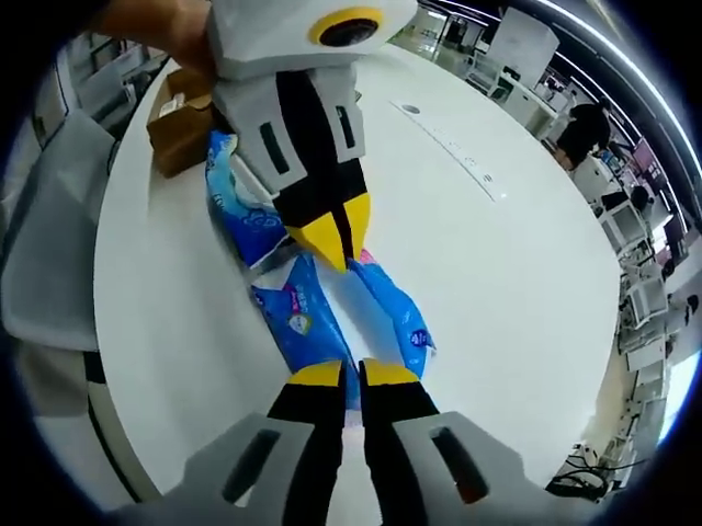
The range from the camera to the long white strip at <455, 153> is 34.2 cm.
The range from the camera to the brown cardboard box at <181, 126> is 18.3 cm.
The range from the camera to the blue pack at <302, 323> is 13.7 cm.
The range from the camera to the spot at <235, 295> is 18.3 cm.
The range from the camera to the spot at <523, 194> is 34.0 cm.
The range from the camera to the spot at <165, 265> is 17.9 cm.
Looking through the camera, the spot at <484, 279> is about 23.3 cm away.
In this image, the depth of the spot at <222, 261> is roughly 19.5 cm.
